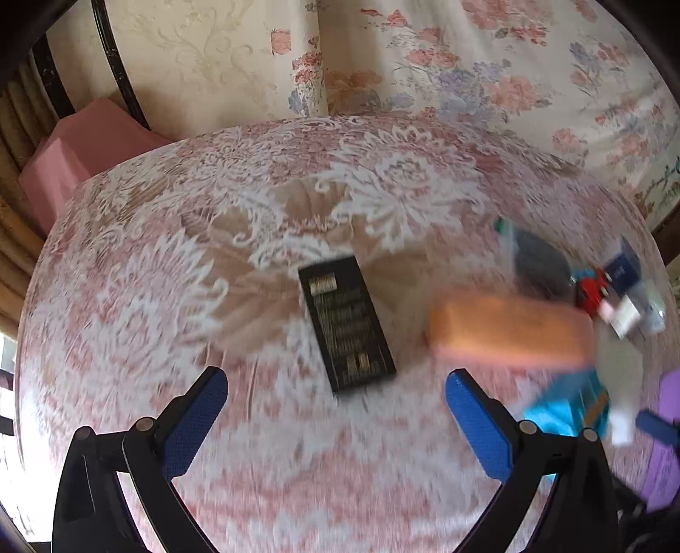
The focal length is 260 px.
What's the depth of the surface at x=217, y=429 in this frame? Answer in inches. Round it. Don't use digits. Six inches.
What's the camera depth reading for the surface at x=246, y=311? Answer in inches. Round it. Don't use digits. Eight inches.
Is the surface at x=397, y=419 further back in the scene than the surface at x=240, y=205? No.
How far into the scene is the surface at x=419, y=208, counting from the camera? Answer in inches. Round it. Don't use digits. Nine inches.
The surface at x=217, y=429 is how far from the surface at x=419, y=208? Answer in inches. Round it. Don't use digits. Ten inches.
Depth estimate for the surface at x=408, y=159, please. Answer in inches. Round it. Don't use digits. Ten inches.
